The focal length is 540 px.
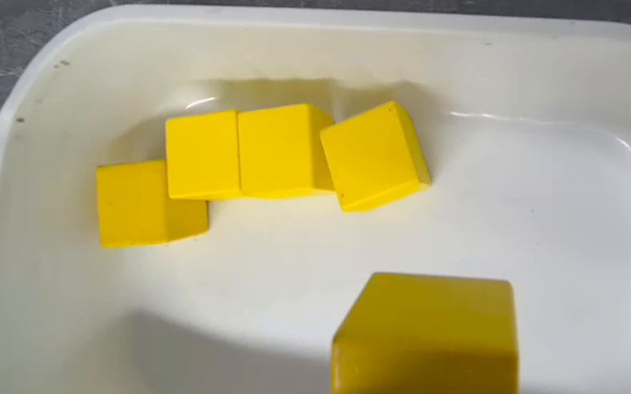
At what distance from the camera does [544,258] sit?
19.7 centimetres

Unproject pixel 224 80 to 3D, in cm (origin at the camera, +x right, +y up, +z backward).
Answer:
(-3.5, 4.7, -23.5)

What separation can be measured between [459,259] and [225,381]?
0.360 feet

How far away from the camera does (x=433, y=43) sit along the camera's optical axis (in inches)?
6.24

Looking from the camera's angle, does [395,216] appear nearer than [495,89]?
No

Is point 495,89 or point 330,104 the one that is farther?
point 330,104

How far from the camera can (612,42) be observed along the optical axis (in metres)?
0.135

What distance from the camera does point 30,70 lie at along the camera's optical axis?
205 millimetres

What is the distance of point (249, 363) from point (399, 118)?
11.7 cm

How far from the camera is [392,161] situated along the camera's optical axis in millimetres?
190

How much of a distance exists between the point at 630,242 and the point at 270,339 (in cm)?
14.8

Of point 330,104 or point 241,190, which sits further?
point 330,104

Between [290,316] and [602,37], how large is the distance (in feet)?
0.518

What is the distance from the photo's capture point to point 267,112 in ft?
0.685

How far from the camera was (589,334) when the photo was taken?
0.190 meters

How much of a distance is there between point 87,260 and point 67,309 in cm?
2.0

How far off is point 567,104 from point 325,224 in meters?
0.108

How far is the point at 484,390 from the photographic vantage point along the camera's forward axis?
0.082 meters

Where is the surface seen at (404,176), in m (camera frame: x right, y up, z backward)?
(0.033, 0.007, -0.188)

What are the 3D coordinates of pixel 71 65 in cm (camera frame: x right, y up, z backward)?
(-8.4, 4.5, -20.9)

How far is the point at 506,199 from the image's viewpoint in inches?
8.02
